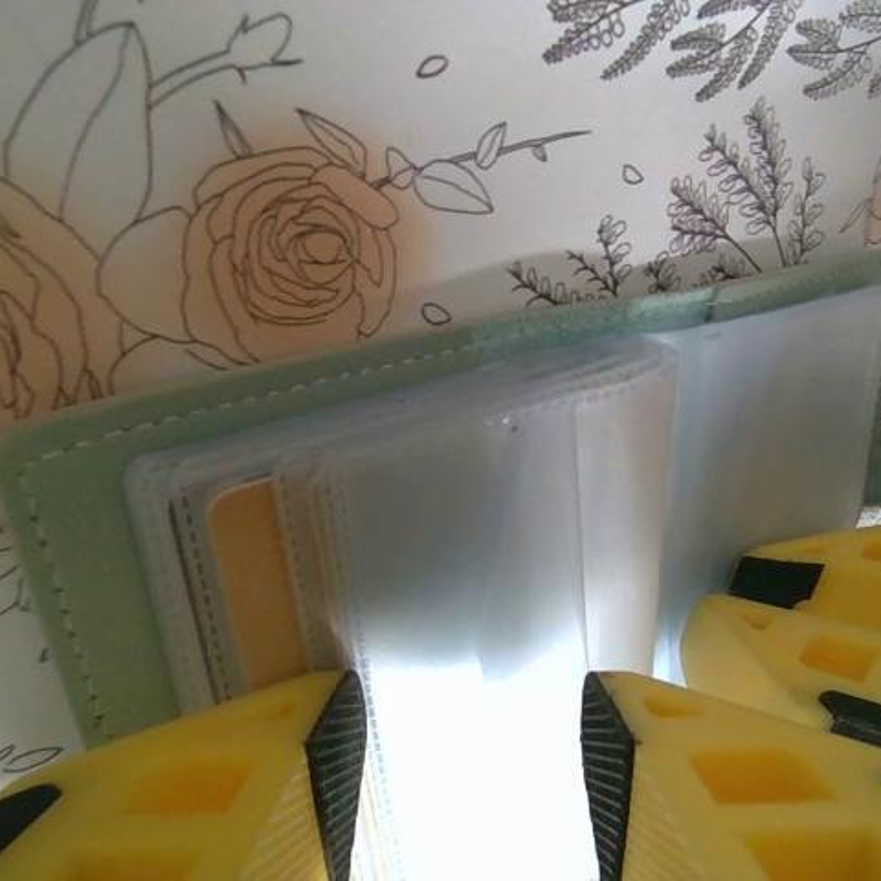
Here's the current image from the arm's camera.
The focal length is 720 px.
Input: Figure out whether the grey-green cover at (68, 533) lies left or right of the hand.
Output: From what I can see, left.
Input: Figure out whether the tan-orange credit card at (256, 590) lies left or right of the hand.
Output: From what I can see, left.
